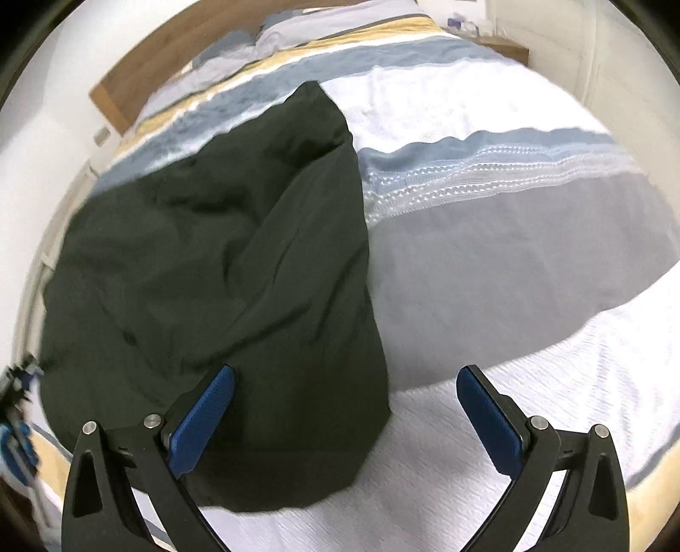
what depth is the bedspread at pixel x=488, y=254 at
A. 11 centimeters
B. 6 centimeters
C. 20 centimeters
D. 4 centimeters
C
Range to the surface at x=505, y=225?
A. 21 centimeters
B. 11 centimeters
A
Estimate the camera's range to the surface at x=416, y=348.
A. 137 centimeters
B. 19 centimeters
C. 71 centimeters
D. 37 centimeters
B
depth of the surface at x=447, y=360
A. 18 centimeters
B. 10 centimeters
C. 32 centimeters
A
Nearer to camera: the surface at x=148, y=142, or the surface at x=347, y=99?
A. the surface at x=148, y=142
B. the surface at x=347, y=99
B
Which sits closer to the camera, the surface at x=367, y=139 or the surface at x=209, y=133, in this frame?
A. the surface at x=209, y=133
B. the surface at x=367, y=139
B
